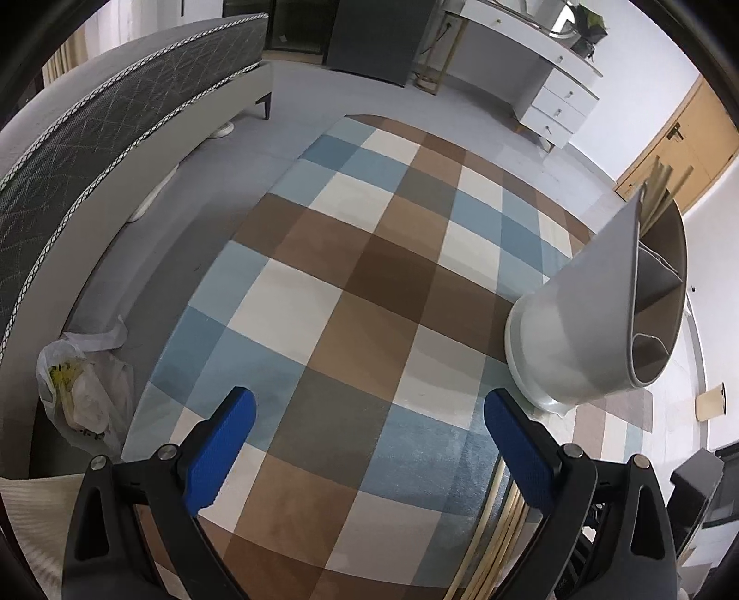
**How do the spot at column 260, row 280 and the spot at column 140, row 357 compare, which is closer to the camera? Tell me briefly.**
Should be the spot at column 260, row 280.

**Under 0.09 meters from the camera, the spot at column 283, row 435?**
nope

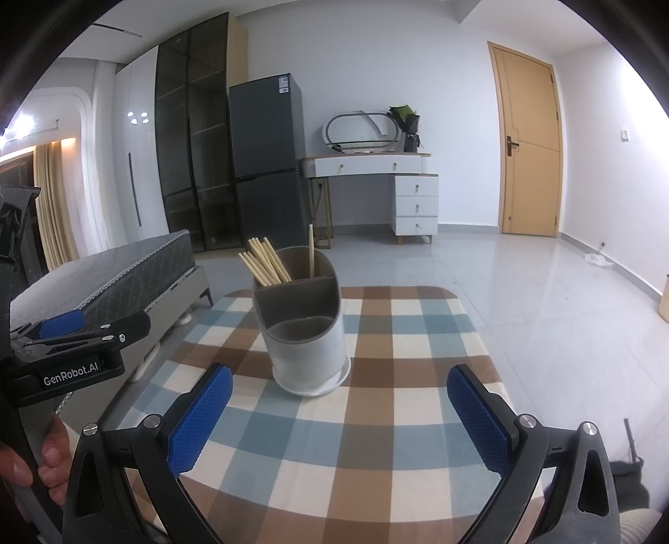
**How do the spot at column 376, row 227 and the spot at column 275, row 351 compare, which is closer to the camera? Tell me briefly.**
Should be the spot at column 275, row 351.

**Under 1 meter from the camera, the spot at column 203, row 257?**
nope

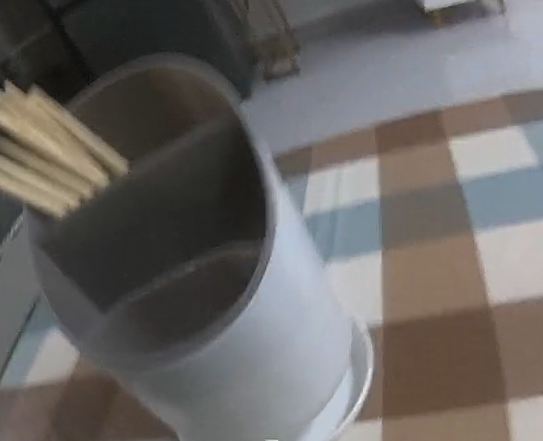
**How do the spot at column 401, row 180 and the spot at column 294, row 335 compare, which is closer to the camera? Tell me briefly.**
Should be the spot at column 294, row 335.

**Under 0.81 meters from the camera, the spot at column 29, row 339?**
yep

